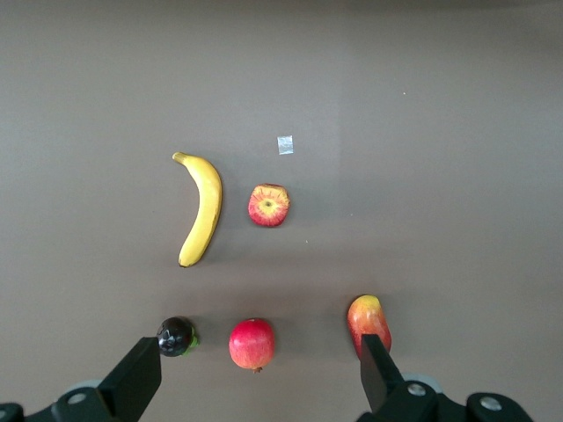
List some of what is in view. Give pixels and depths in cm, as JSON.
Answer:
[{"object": "table", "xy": [303, 352], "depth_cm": 61.0}, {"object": "banana", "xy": [201, 209], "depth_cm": 55.2}, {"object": "apple", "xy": [268, 205], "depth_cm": 52.8}]

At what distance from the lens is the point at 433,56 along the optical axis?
0.56 m

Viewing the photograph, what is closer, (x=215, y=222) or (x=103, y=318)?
(x=215, y=222)

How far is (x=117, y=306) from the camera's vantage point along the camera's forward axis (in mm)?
602

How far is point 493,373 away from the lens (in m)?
0.61

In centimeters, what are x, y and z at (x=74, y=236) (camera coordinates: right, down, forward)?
(-36.6, 3.7, 59.0)

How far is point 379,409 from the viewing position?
8.9 cm

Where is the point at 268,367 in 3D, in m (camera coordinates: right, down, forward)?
(-0.028, 0.277, 0.613)

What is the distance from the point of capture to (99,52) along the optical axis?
560 millimetres

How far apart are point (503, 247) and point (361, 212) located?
25.9cm

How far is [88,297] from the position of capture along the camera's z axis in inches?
23.63

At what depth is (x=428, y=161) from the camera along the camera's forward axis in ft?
1.90

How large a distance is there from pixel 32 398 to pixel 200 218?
46.5cm

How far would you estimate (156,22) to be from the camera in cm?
55.6

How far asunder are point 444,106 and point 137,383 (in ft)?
1.97

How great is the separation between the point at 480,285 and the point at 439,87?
351 millimetres

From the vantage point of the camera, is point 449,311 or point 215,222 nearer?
point 215,222
